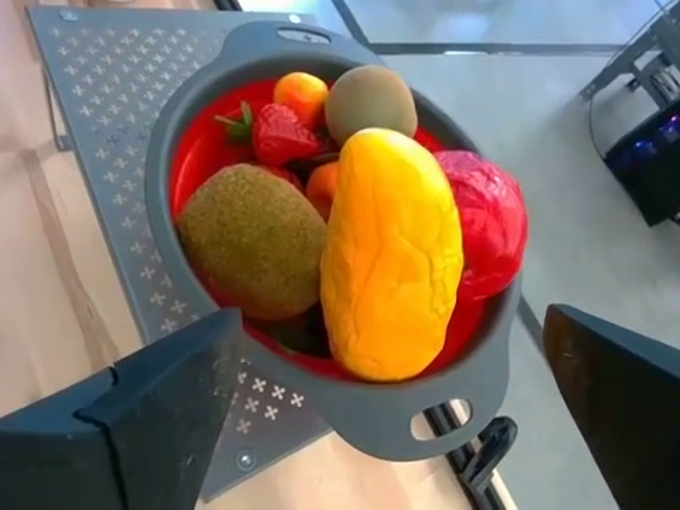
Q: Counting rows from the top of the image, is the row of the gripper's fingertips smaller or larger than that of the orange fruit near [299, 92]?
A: larger
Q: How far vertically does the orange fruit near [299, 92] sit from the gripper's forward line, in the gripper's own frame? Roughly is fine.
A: up 5cm
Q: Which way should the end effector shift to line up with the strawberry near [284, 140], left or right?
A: left
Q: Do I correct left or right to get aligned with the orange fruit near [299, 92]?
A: left
